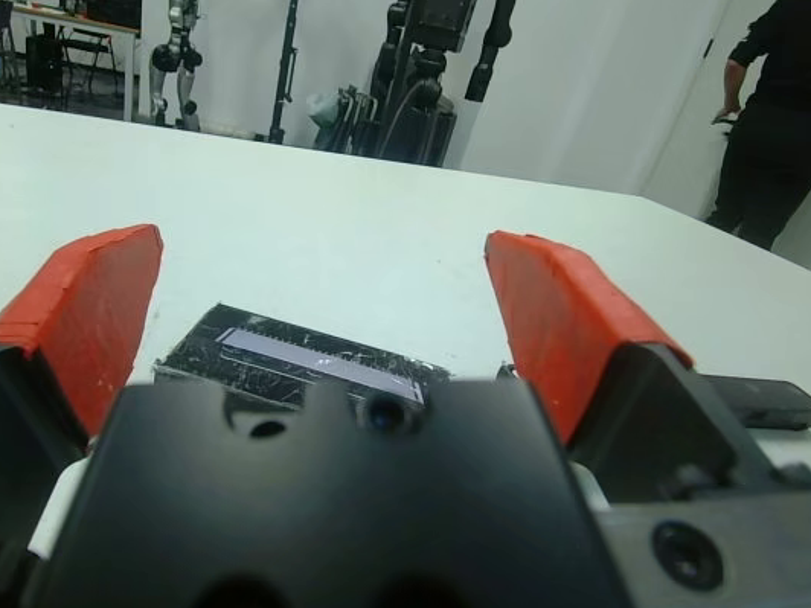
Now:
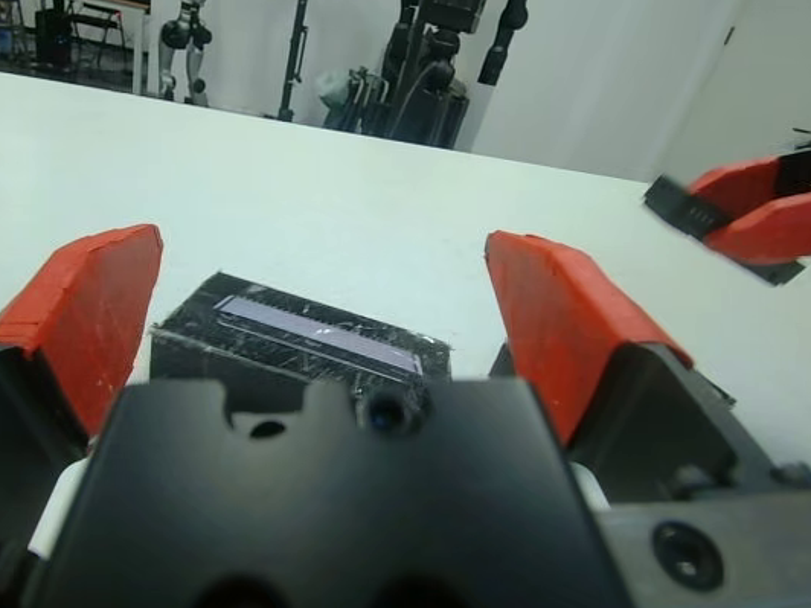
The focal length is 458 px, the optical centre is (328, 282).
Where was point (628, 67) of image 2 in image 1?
[611, 81]
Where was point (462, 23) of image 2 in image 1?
[448, 42]
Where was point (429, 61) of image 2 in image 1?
[416, 80]
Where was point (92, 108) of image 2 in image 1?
[86, 137]
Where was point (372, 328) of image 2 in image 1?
[372, 356]
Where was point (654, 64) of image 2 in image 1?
[636, 78]
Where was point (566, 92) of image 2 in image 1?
[551, 106]
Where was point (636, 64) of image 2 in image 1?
[618, 78]
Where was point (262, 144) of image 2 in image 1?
[256, 167]
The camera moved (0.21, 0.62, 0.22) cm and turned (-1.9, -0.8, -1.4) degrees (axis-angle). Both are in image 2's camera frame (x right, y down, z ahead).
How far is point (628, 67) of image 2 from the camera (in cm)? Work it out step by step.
In image 1: (611, 81)
Lens distortion: small
Corrected for the turn = (611, 81) rotated by (1.9, 0.8, 1.4) degrees = (629, 68)
Parallax in x = 629 − 628 = 1 px, too small to triangulate
Depth by eye ≈ 192.8 cm
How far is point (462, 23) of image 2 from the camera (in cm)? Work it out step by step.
In image 1: (448, 42)
Lens distortion: small
Corrected for the turn = (448, 42) rotated by (1.9, 0.8, 1.4) degrees = (463, 24)
Parallax in x = 463 − 462 = 1 px, too small to triangulate
Depth by eye ≈ 114.6 cm
